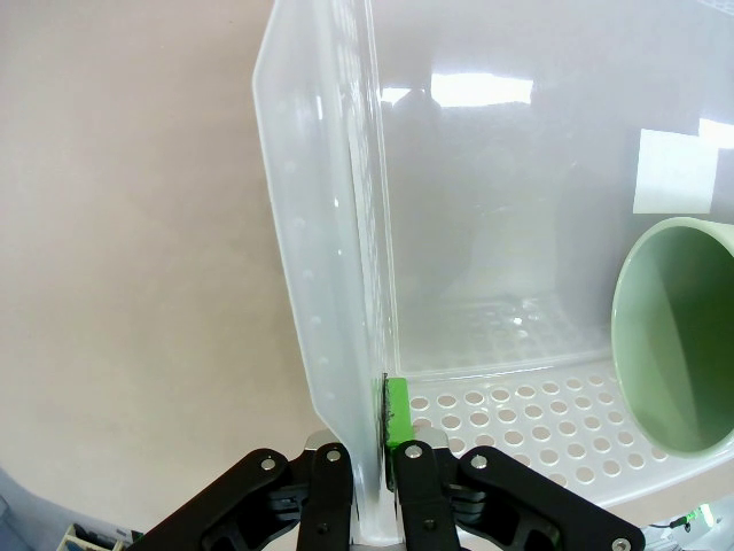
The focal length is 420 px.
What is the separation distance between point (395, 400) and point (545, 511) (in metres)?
0.064

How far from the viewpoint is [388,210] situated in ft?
0.602

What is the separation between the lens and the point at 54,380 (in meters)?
0.217

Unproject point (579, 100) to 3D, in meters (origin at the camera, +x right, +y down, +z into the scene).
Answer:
(0.094, -0.080, 0.155)

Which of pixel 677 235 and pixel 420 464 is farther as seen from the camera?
pixel 677 235

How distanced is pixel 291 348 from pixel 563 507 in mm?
142

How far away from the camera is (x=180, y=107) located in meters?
0.143

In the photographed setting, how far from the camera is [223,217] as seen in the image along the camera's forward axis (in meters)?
0.164

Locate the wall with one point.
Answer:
(334, 230)

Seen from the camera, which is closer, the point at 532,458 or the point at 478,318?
the point at 532,458

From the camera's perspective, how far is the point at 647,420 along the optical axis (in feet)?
0.494

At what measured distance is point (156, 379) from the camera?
0.206 meters

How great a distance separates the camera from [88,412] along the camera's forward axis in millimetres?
226

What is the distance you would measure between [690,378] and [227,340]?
0.765ft

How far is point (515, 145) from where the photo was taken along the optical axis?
16.7cm

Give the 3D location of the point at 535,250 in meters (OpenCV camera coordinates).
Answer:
(0.082, -0.015, 0.191)

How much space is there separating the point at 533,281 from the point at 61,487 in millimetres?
433

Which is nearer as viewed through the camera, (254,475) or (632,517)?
(254,475)
